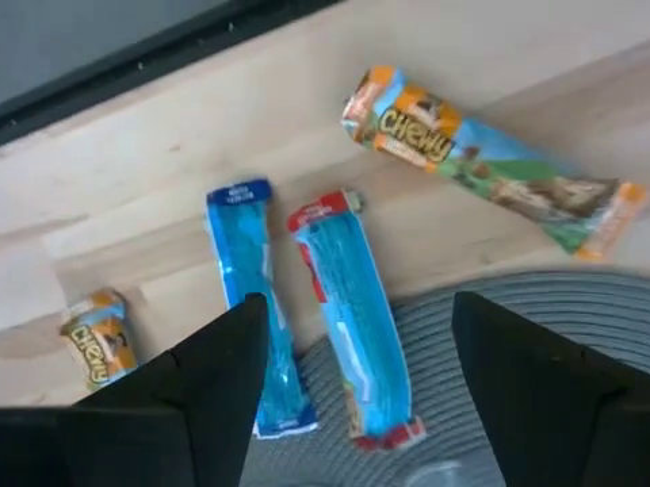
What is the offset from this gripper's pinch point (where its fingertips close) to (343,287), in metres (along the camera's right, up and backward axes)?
(-0.003, -0.003, -0.097)

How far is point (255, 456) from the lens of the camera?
253 mm

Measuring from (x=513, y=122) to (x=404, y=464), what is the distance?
18.7 centimetres

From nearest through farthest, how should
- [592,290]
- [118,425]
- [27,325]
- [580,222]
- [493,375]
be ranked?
1. [118,425]
2. [493,375]
3. [580,222]
4. [592,290]
5. [27,325]

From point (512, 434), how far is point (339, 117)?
165mm

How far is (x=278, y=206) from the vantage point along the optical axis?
22.5 cm

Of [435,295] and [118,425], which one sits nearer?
[118,425]

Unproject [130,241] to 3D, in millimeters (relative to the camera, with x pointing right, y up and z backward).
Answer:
(-105, 1, -240)

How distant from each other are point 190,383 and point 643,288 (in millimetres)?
224

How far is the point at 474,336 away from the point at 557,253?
14.2cm

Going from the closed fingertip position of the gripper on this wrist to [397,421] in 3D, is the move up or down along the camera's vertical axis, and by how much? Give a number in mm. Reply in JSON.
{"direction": "down", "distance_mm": 70}

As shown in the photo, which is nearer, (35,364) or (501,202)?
(501,202)

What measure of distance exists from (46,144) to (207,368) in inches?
8.88

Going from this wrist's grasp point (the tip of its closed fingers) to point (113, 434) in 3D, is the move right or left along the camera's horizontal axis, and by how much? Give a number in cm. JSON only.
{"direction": "left", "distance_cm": 3.1}

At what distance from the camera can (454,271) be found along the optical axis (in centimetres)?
21.9

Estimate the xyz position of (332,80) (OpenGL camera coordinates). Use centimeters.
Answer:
(0.4, 7.8, -20.9)

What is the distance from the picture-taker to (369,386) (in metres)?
0.211

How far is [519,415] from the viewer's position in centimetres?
7.9

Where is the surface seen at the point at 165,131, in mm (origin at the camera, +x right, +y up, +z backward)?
(-81, 57, -226)

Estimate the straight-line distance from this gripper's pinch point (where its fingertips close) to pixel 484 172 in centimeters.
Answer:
10.6

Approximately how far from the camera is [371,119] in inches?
7.58

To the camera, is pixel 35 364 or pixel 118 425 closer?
pixel 118 425

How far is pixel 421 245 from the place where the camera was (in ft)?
0.718

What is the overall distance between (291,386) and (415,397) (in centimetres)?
6.5

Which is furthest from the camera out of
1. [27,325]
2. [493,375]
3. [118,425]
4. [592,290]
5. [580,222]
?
[27,325]

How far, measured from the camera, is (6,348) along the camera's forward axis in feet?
0.868

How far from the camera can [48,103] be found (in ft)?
0.759
